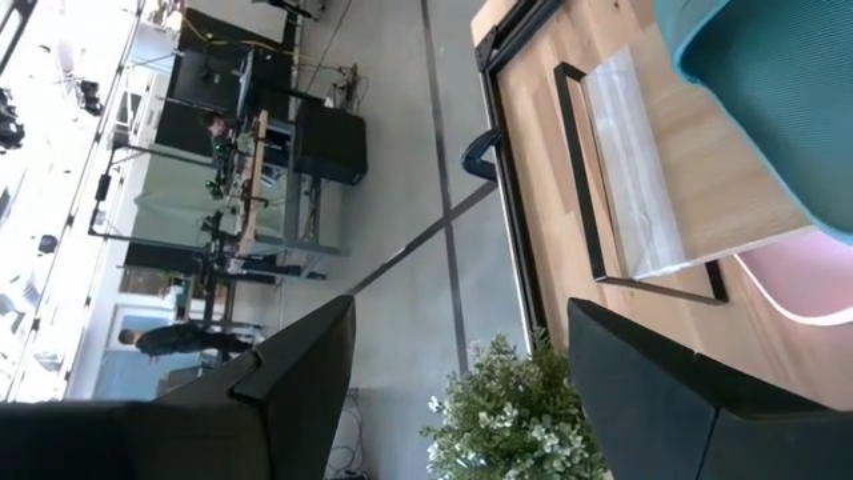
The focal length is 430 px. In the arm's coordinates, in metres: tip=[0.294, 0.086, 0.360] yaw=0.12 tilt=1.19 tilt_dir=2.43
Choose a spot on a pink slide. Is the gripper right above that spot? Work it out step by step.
Pink slide: pixel (797, 268)
Going straight down, the gripper lands at: (846, 371)
Offset right in the picture ~ -0.040 m
Offset up in the picture ~ 0.088 m
Picture right, in the arm's axes = (cos(yaw), sin(yaw)) = (cos(0.12), sin(0.12)) = (0.993, 0.120)
Picture up, in the arm's axes = (-sin(yaw), cos(yaw)) = (-0.120, 0.993)
Move = offset right * picture right + offset up * picture up = -0.040 * (0.993, 0.120) + 0.088 * (-0.120, 0.993) = (-0.050, 0.083) m
Target = tip + move = (0.294, 0.086) + (-0.050, 0.083) = (0.244, 0.169) m
Distance to move = sqrt((-0.050)**2 + 0.083**2) = 0.097 m
Lined up (within 0.02 m)? 0.097 >= 0.02, so no
